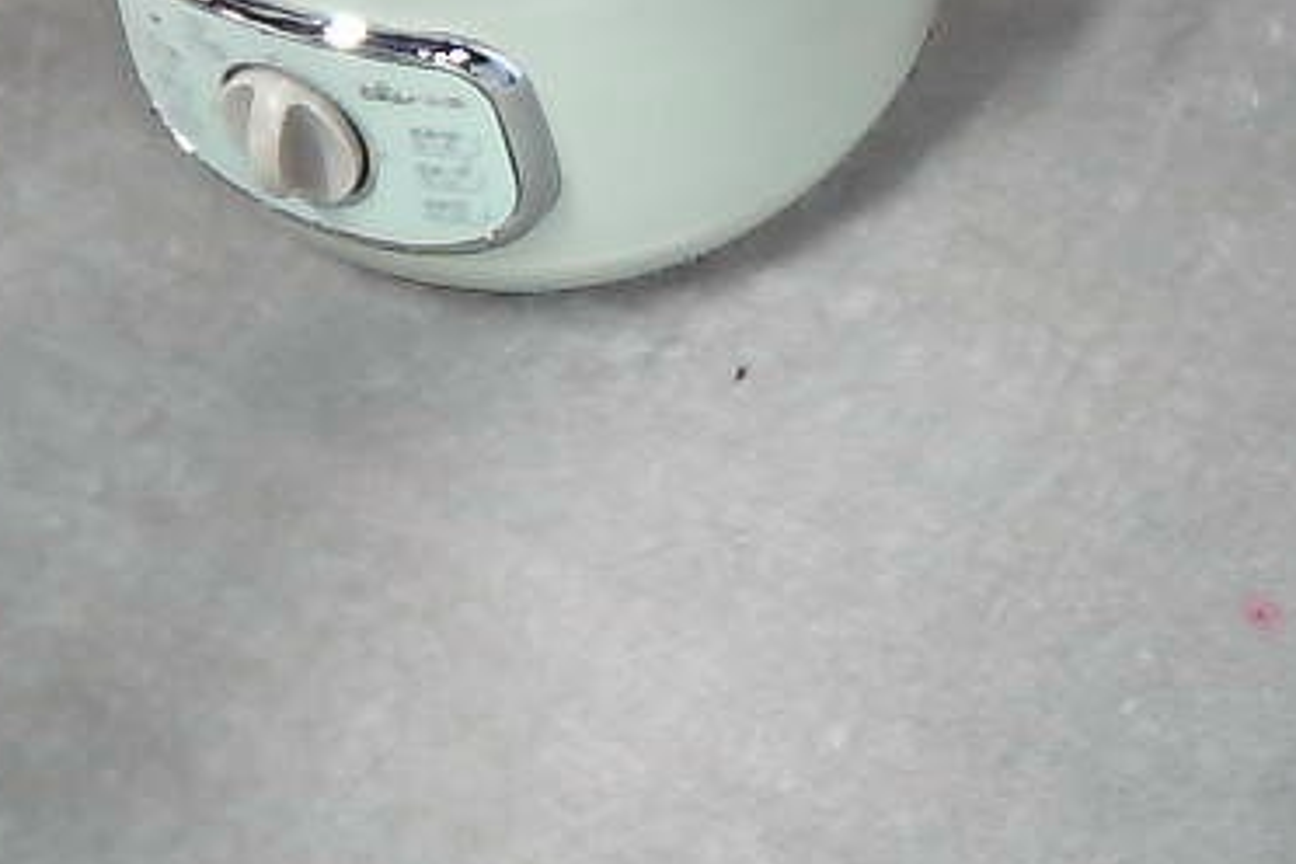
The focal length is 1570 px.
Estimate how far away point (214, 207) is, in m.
0.493
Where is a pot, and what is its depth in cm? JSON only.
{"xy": [583, 99], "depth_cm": 38.2}
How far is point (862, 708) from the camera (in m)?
0.416
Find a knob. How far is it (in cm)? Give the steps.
Location: (294, 134)
Opposite edges: (231, 135), (360, 135)
Apparent size = 360 − 231 = 129 px
Physical size ≈ 3.4 cm
Depth = focal length × physical size / apparent size = 1570 × 3.4 / 129 = 41.4 cm
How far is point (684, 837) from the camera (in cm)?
40.5
